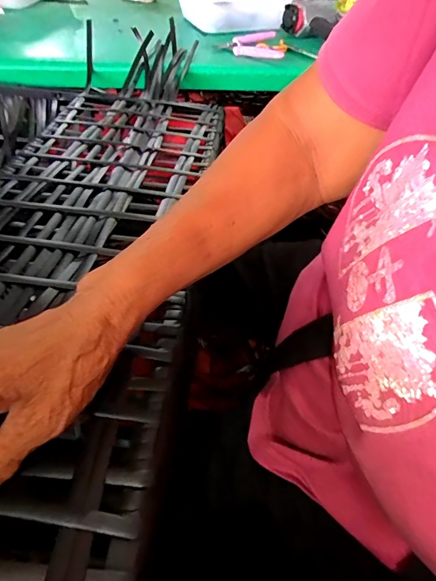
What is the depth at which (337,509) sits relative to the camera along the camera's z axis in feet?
0.991

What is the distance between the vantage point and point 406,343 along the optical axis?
0.191 metres

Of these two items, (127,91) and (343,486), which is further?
(127,91)

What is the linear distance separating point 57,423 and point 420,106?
240mm

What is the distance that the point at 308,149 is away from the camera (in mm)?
294

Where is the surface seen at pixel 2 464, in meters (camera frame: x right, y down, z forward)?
(-0.105, 0.083, 0.203)

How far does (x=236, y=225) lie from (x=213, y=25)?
2.368 feet

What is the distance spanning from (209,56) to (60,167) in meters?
0.422

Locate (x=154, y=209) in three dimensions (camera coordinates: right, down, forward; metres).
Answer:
(-0.067, -0.087, 0.422)

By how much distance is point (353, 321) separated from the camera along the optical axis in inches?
8.76

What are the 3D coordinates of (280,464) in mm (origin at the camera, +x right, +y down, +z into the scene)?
(48, 133, 324)

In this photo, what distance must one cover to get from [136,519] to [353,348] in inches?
5.70

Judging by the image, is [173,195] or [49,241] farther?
[173,195]

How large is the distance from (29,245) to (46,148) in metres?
0.203

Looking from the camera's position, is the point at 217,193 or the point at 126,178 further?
the point at 126,178

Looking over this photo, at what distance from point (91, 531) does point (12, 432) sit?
6.3 cm

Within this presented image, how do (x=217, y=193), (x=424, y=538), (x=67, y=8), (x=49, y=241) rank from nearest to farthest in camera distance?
(x=424, y=538), (x=217, y=193), (x=49, y=241), (x=67, y=8)

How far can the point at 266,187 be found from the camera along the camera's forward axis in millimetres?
288

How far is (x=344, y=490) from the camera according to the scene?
0.953ft

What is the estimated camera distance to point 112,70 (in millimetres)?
679

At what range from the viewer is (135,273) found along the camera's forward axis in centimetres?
24.1

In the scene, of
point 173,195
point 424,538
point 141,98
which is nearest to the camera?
point 424,538

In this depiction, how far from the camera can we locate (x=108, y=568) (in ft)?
0.658
